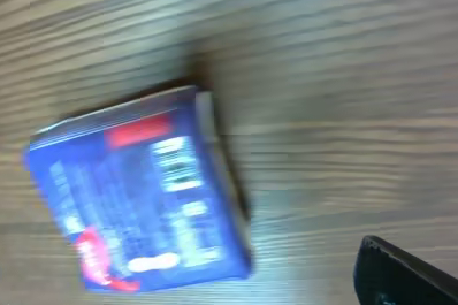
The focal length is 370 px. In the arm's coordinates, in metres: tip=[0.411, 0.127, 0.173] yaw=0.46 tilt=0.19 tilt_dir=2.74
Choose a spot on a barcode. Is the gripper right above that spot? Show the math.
Barcode: pixel (173, 151)
Where the gripper would land: (204, 107)
Error right in the picture ≈ -0.017 m
Error up in the picture ≈ -0.023 m
Picture right, in the arm's axes = (cos(yaw), sin(yaw)) = (cos(0.46), sin(0.46)) = (0.896, 0.444)
Picture up, in the arm's axes = (-sin(yaw), cos(yaw)) = (-0.444, 0.896)
Move = error right × picture right + error up × picture up = -0.017 × (0.896, 0.444) + (-0.023) × (-0.444, 0.896) = (-0.005, -0.028) m
Target = tip + move = (0.411, 0.127) + (-0.005, -0.028) = (0.406, 0.099) m
Length of the move = √((-0.005)² + (-0.028)²) = 0.028 m
Lined up (within 0.02 m)? 0.028 ≥ 0.02, so no
